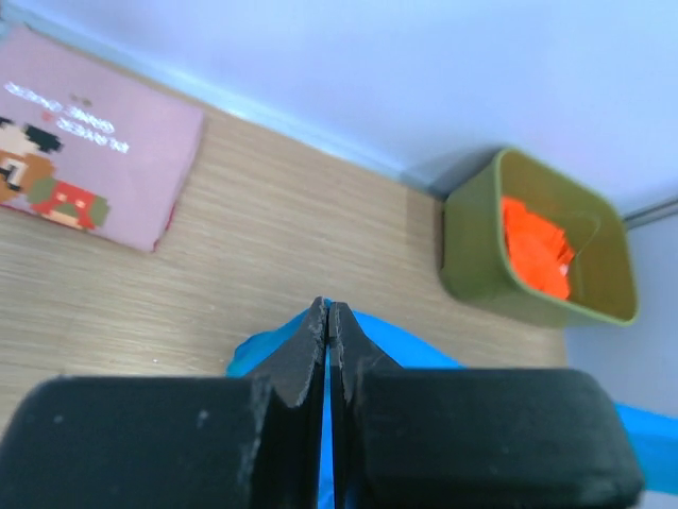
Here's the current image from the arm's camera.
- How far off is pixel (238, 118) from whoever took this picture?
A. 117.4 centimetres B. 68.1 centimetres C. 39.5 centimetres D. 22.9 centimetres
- B
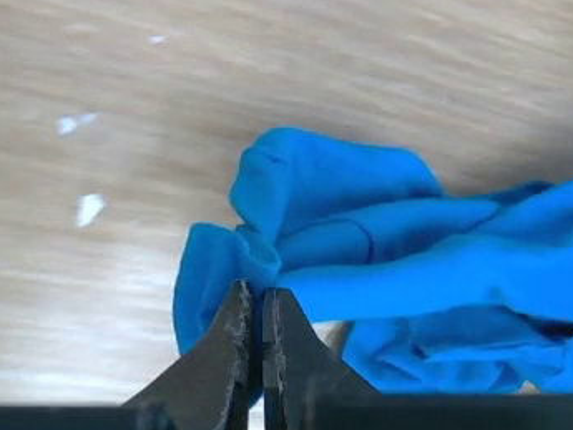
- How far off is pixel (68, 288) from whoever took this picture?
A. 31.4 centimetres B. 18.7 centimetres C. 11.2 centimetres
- A
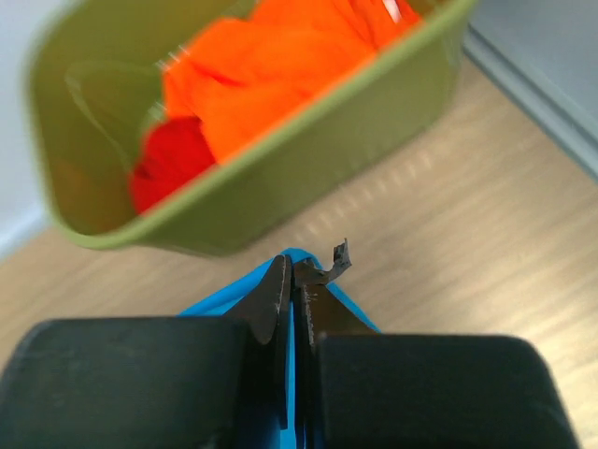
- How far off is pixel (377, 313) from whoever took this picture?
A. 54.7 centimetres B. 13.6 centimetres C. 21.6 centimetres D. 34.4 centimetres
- D
